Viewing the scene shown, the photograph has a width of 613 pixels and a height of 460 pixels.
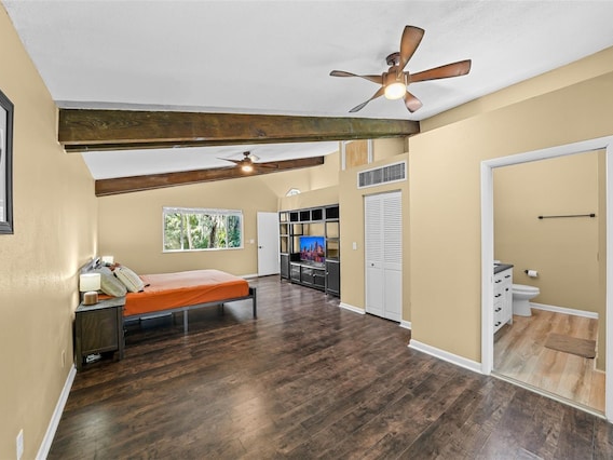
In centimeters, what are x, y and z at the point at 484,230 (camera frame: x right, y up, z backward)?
(178, -1, -269)

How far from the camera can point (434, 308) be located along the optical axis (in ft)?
10.4

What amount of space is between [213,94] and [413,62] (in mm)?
1717

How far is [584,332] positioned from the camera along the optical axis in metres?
3.54

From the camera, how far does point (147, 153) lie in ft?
12.4

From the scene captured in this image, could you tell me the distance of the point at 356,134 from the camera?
3.55 metres

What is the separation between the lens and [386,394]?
7.95 feet

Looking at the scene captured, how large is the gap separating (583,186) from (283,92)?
481 centimetres

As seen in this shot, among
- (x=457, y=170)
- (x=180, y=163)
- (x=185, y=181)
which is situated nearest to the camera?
(x=457, y=170)

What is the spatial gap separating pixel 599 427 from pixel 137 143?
14.5 ft

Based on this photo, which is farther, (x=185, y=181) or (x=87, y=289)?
(x=185, y=181)

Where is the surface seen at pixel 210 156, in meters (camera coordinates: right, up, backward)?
(-1.54, 1.20, -4.58)

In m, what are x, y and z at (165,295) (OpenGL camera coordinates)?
(-2.00, -0.93, -4.04)

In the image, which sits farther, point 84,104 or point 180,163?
point 180,163

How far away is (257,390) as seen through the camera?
2.57 meters

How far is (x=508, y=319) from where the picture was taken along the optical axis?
3.86m

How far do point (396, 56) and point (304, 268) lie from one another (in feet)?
18.2

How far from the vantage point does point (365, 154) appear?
4828mm

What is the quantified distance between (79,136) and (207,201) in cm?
557

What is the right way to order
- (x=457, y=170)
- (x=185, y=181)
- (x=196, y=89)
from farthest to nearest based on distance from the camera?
(x=185, y=181) > (x=457, y=170) > (x=196, y=89)

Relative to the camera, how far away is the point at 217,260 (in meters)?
8.05

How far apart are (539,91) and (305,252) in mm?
5719

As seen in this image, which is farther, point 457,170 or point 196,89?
point 457,170
